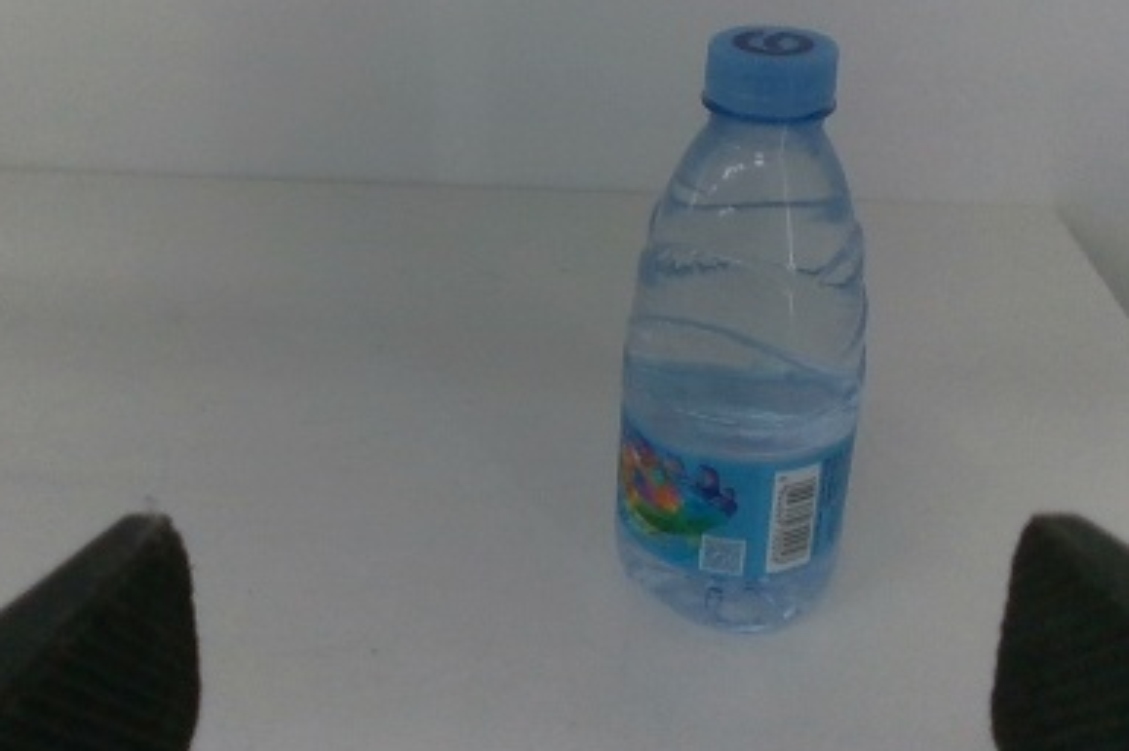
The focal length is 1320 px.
Tell me how long the bottle is, end to end.
a: 0.167 m
b: 0.244 m
c: 0.114 m
d: 0.078 m
a
depth from camera for the bottle
a: 0.342 m
b: 0.728 m
c: 1.549 m
d: 0.161 m
a
the bottle how wide
a: 0.064 m
b: 0.091 m
c: 0.131 m
a
